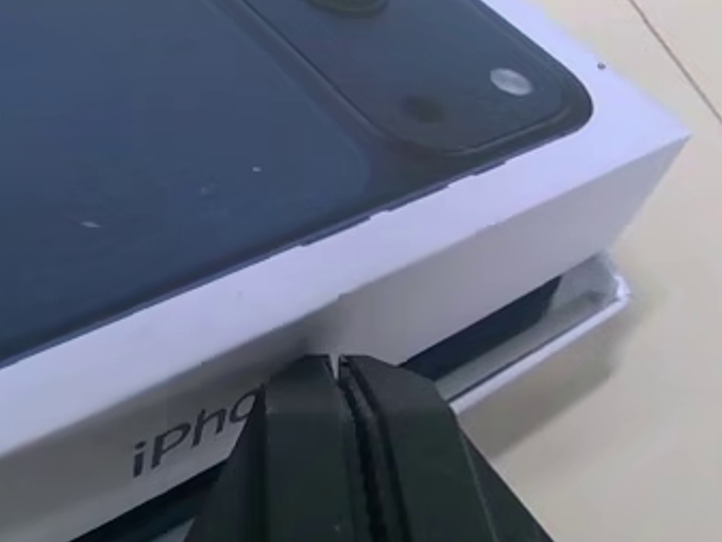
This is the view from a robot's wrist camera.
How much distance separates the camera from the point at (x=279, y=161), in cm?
10.8 centimeters
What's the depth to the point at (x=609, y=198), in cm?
13.6 centimeters
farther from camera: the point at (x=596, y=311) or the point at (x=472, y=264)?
The point at (x=596, y=311)
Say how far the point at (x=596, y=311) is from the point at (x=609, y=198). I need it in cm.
3.6 centimeters
